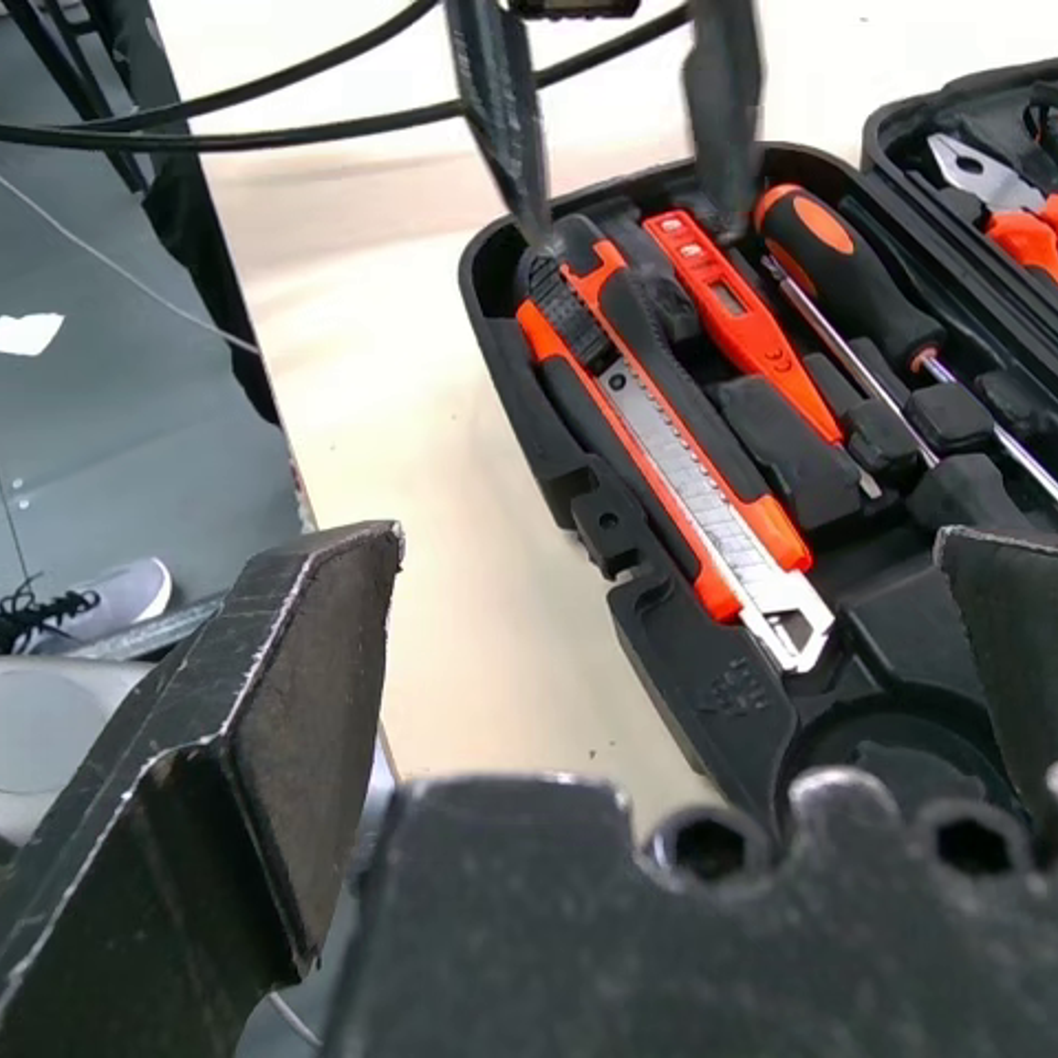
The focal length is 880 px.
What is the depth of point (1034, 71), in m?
0.315
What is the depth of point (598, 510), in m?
0.216
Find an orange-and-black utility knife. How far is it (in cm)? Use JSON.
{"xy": [679, 450], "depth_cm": 23.0}
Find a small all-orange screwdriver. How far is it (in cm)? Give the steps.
Location: (730, 316)
Opposite edges: (720, 350), (769, 313)
Span in the image = √((769 − 720)² + (350 − 313)²) = 61 px
True span ≈ 1.8 cm
Distance from the camera = focal length × true span ÷ span in the image = 880 × 1.8 ÷ 61 = 26.0 cm
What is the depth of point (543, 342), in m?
0.255
